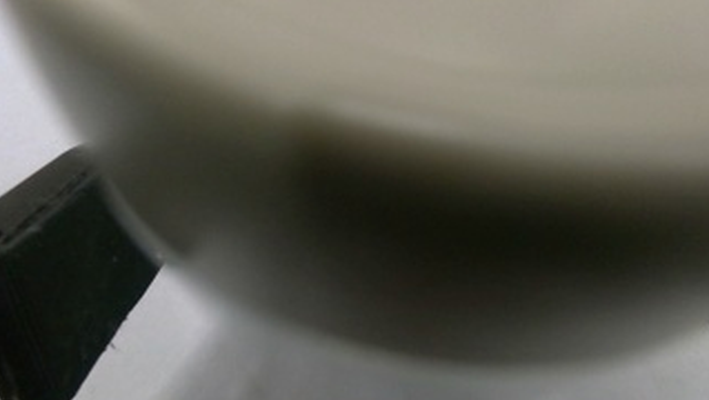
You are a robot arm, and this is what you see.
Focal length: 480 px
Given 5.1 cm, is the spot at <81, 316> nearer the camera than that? No
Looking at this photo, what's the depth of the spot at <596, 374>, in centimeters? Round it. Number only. 12
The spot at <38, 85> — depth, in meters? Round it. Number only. 0.17
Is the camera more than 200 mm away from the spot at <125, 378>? No
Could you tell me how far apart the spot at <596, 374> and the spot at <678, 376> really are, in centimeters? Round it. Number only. 2
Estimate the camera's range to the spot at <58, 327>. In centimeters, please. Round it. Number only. 6
